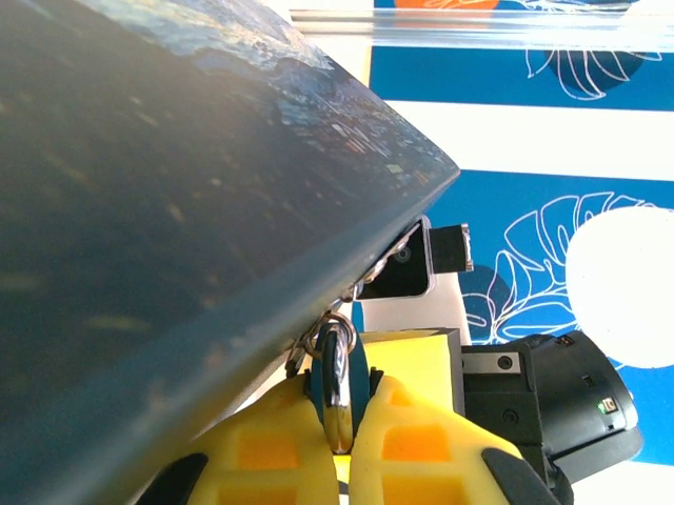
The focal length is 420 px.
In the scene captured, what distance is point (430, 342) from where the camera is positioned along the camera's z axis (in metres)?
0.127

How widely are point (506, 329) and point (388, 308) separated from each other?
48.1 cm

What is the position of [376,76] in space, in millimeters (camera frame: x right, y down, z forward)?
(65, -294, 692)

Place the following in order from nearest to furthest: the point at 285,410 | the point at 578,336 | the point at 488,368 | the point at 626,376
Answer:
the point at 285,410 → the point at 488,368 → the point at 578,336 → the point at 626,376

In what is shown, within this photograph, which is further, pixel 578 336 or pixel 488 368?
pixel 578 336

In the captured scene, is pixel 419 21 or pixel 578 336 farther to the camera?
pixel 419 21

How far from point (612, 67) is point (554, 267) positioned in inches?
13.62

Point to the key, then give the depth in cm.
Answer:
(337,395), 8.1 cm

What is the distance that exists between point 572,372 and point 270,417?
0.672 feet

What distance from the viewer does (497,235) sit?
64.3cm

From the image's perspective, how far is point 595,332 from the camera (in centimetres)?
61.3

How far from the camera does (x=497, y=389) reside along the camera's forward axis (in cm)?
17.4

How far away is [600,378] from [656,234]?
54.8cm

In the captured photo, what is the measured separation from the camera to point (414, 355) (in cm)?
12.3

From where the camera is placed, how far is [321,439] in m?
0.068

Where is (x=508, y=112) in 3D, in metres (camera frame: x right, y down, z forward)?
(0.277, -0.227, 0.669)

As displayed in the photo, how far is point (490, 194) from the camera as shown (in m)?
0.653

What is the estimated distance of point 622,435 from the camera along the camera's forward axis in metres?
0.215
